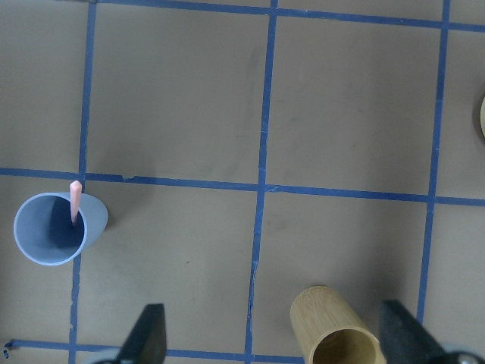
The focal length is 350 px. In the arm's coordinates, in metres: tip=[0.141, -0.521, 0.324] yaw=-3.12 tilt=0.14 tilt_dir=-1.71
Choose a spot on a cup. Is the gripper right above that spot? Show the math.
Cup: pixel (48, 239)
Going straight down, the gripper lands at: (249, 229)
Gap right in the image ≈ -0.243 m
Gap up in the image ≈ 0.001 m
Image right, in the arm's axes = (cos(yaw), sin(yaw)) = (cos(-3.12), sin(-3.12)) = (-1.000, -0.022)
Image up, in the arm's axes = (-sin(yaw), cos(yaw)) = (0.022, -1.000)
Move = gap right × image right + gap up × image up = -0.243 × (-1.000, -0.022) + 0.001 × (0.022, -1.000) = (0.243, 0.004) m
New position = tip + move = (0.141, -0.521) + (0.243, 0.004) = (0.384, -0.517) m
Distance to move = √(0.243² + 0.004²) = 0.243 m
Lined up (within 0.02 m)? 0.243 ≥ 0.02, so no
